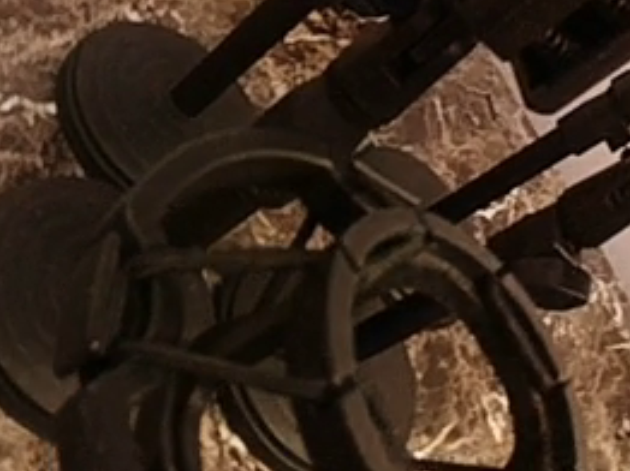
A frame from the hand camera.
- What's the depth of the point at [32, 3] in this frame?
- 0.36 meters from the camera.
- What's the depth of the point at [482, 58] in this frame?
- 0.69 meters from the camera.
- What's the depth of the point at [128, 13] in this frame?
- 0.40 meters from the camera.
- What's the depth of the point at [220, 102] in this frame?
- 0.40 meters from the camera.
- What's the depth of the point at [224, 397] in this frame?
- 0.33 meters from the camera.
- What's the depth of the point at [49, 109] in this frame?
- 0.34 meters from the camera.
